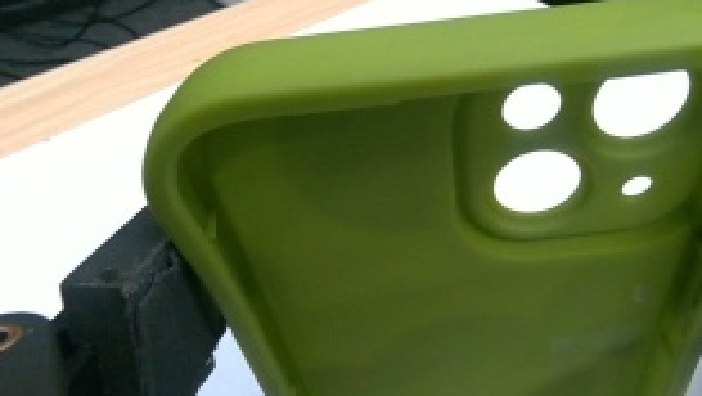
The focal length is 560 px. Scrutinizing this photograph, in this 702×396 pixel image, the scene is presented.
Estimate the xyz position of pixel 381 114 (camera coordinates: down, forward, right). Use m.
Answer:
(-0.010, 0.069, 0.004)

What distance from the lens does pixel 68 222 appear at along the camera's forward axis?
30.1 cm

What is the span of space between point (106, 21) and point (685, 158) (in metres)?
1.833

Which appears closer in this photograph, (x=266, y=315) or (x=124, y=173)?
(x=266, y=315)

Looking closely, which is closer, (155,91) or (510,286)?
(510,286)

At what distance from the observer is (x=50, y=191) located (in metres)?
0.315

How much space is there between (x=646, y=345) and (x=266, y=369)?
6.4 cm

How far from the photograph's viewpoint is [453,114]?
0.069 m

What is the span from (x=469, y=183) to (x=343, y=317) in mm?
31

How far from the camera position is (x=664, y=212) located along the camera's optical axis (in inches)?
3.09

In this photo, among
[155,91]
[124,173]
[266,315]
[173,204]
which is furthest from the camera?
[155,91]

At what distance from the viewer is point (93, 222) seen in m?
0.302

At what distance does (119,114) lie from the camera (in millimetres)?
361

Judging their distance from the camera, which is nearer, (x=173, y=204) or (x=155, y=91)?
(x=173, y=204)

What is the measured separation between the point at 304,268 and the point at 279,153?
0.021 meters

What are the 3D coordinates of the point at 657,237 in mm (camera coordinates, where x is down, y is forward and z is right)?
(6, 80, 46)

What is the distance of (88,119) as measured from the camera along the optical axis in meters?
0.390

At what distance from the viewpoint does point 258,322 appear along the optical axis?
0.084 meters

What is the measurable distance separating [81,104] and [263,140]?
14.77 inches

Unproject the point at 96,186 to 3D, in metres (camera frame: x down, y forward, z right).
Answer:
(-0.007, 0.319, -0.137)

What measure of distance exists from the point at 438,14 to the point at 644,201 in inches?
16.18

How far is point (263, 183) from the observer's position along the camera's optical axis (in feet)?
0.250

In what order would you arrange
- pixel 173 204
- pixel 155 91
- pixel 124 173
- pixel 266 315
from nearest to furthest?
pixel 173 204
pixel 266 315
pixel 124 173
pixel 155 91
